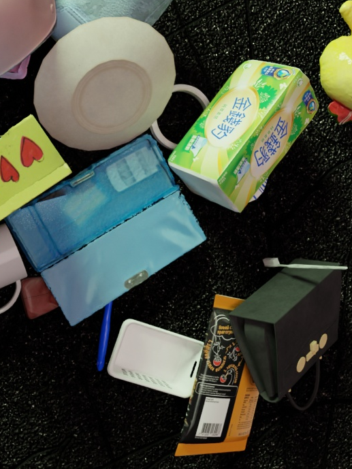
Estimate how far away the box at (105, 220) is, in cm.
84.4
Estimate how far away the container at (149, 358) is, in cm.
86.7
